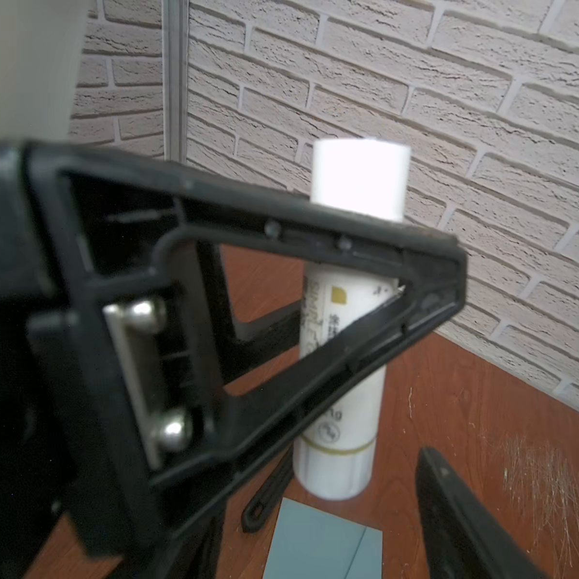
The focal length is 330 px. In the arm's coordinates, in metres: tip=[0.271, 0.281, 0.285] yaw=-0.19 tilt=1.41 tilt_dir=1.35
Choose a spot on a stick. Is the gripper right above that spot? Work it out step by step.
Stick: pixel (341, 440)
Going straight down, the gripper lands at: (317, 468)
Offset right in the picture ≈ 0.003 m
Offset up in the picture ≈ 0.001 m
Picture right, in the arm's axes = (cos(yaw), sin(yaw)) = (cos(-0.19), sin(-0.19)) = (0.982, -0.189)
Picture up, in the arm's axes = (-sin(yaw), cos(yaw)) = (0.189, 0.982)
Move = offset right × picture right + offset up × picture up = 0.003 × (0.982, -0.189) + 0.001 × (0.189, 0.982) = (0.003, 0.000) m
Target = tip + move = (0.271, 0.281) + (0.003, 0.000) = (0.274, 0.281) m
Length of the move = √(0.003² + 0.000²) = 0.003 m
Lined up (within 0.02 m)? 0.003 < 0.02, so yes
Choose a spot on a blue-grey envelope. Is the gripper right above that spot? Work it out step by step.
Blue-grey envelope: pixel (324, 542)
Going straight down, the gripper lands at: (317, 468)
Offset right in the picture ≈ 0.069 m
Offset up in the picture ≈ 0.074 m (as if seen from straight overhead; perspective puts the point's pixel below the landing spot)
Picture right, in the arm's axes = (cos(yaw), sin(yaw)) = (cos(-0.19), sin(-0.19)) = (0.982, -0.189)
Picture up, in the arm's axes = (-sin(yaw), cos(yaw)) = (0.189, 0.982)
Move = offset right × picture right + offset up × picture up = 0.069 × (0.982, -0.189) + 0.074 × (0.189, 0.982) = (0.082, 0.060) m
Target = tip + move = (0.271, 0.281) + (0.082, 0.060) = (0.353, 0.341) m
Length of the move = √(0.082² + 0.060²) = 0.102 m
Lined up (within 0.02 m)? 0.102 ≥ 0.02, so no
